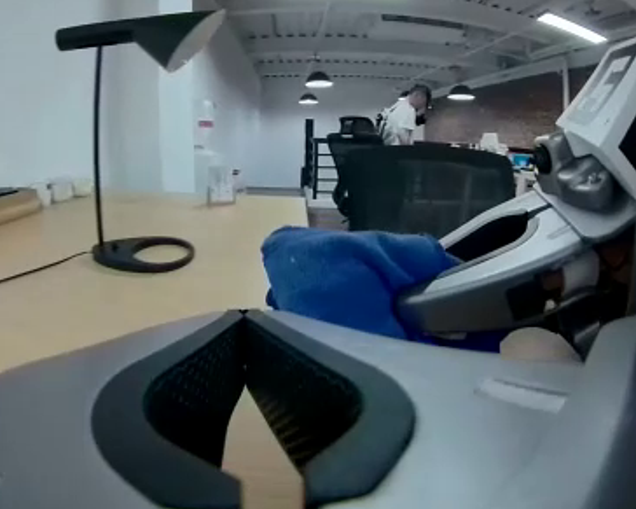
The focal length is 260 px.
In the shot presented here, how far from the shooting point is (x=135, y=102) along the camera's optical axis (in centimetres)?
101.1

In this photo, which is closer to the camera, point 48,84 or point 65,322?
point 65,322

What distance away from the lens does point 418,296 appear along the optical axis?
0.151 m

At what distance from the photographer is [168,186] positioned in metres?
1.309

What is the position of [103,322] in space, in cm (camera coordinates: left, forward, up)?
(27.4, 28.5, -11.0)

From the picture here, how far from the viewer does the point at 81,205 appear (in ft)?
2.250

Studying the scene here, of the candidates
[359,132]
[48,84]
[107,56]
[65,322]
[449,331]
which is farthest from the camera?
[359,132]

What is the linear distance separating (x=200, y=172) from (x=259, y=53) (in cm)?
348.6

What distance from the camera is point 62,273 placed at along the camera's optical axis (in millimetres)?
341

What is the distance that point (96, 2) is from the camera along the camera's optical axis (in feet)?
1.937

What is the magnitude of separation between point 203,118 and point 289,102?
2958 mm

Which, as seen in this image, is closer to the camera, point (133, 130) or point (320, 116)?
point (133, 130)

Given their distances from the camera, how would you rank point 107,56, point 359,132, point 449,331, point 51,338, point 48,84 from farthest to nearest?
point 359,132, point 107,56, point 48,84, point 51,338, point 449,331

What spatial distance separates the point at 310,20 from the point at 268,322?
484.8 centimetres

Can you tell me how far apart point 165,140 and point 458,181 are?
1377mm

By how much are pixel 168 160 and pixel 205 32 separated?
3.785ft

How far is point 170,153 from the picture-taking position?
1269mm

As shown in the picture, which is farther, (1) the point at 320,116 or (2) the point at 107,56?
(1) the point at 320,116

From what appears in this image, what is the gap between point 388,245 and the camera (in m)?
0.166

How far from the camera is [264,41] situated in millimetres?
3685

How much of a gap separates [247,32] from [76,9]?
4053 mm

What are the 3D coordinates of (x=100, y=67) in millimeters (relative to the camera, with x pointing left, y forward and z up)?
(371, 279, 321)

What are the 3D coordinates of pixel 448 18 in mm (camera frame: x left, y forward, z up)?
(-2056, 2739, 3000)
